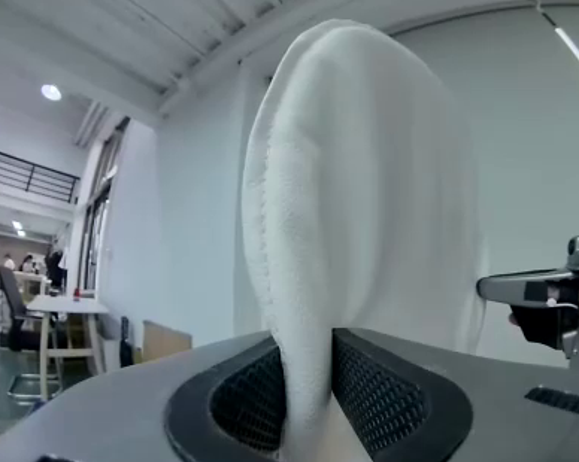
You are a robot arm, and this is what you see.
What's nearer the camera in this picture, the spot at pixel (108,255) or the spot at pixel (257,328)?
The spot at pixel (257,328).
distance camera the spot at pixel (115,116)
376 cm.
Does the spot at pixel (138,258) or the spot at pixel (460,75) sit farther from the camera?
The spot at pixel (138,258).
Say the depth of the spot at pixel (187,90).
147 cm.
Taking 80 cm as the threshold, is the spot at pixel (132,215) beyond it from the camera? Answer yes or no.
Yes.
What is the true 3D distance from the spot at pixel (138,258) to the spot at pixel (108,255)?
89 cm.
